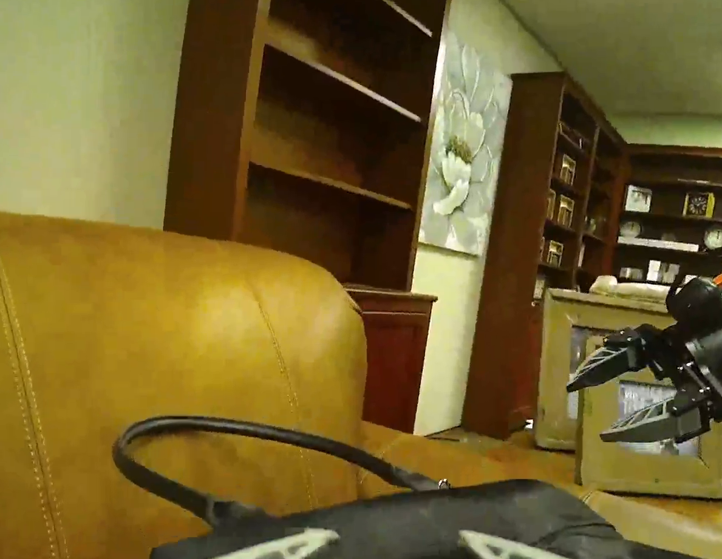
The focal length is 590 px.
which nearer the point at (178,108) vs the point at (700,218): the point at (178,108)
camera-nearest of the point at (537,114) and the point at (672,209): the point at (537,114)
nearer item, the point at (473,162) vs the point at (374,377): the point at (374,377)
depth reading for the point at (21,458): 0.43 m
